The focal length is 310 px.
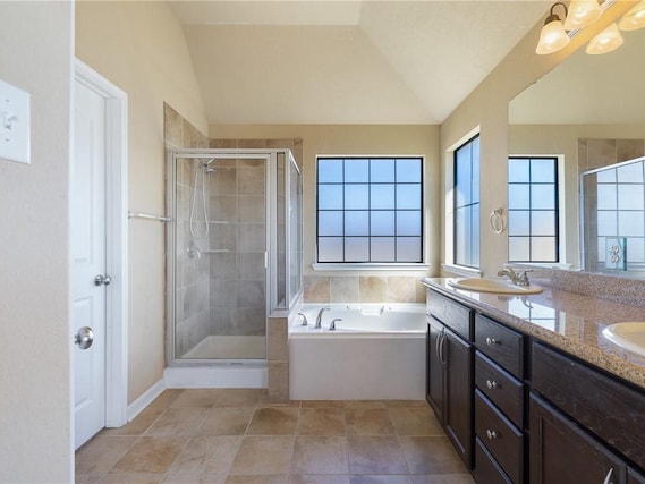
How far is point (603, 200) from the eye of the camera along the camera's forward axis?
133 cm

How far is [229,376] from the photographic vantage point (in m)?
2.45

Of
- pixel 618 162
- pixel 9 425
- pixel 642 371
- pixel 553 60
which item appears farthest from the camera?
pixel 553 60

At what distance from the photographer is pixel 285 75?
9.60 feet

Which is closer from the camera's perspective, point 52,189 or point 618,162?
point 52,189

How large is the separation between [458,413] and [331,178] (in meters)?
2.48

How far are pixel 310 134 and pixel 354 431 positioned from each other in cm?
270

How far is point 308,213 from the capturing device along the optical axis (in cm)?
327

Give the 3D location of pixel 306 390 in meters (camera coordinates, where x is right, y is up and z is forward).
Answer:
(-0.11, -1.05, 2.19)

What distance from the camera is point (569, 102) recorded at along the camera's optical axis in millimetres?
1518

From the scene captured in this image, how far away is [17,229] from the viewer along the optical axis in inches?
17.0

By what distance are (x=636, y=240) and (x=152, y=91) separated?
2912 mm

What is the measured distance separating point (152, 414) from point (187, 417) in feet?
0.81

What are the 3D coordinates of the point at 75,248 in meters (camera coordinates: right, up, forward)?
(-1.31, -0.04, 1.71)

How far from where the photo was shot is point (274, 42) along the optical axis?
8.93 ft

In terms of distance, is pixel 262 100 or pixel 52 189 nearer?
pixel 52 189

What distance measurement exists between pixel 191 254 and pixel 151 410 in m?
1.20

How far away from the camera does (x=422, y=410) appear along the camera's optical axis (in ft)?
6.73

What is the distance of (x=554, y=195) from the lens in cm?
161

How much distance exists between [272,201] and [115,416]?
69.7 inches

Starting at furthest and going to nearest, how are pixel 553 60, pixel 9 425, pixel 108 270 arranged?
pixel 108 270 → pixel 553 60 → pixel 9 425

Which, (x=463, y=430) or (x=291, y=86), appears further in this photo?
(x=291, y=86)

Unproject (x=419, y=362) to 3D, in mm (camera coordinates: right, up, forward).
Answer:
(694, -851, 2163)
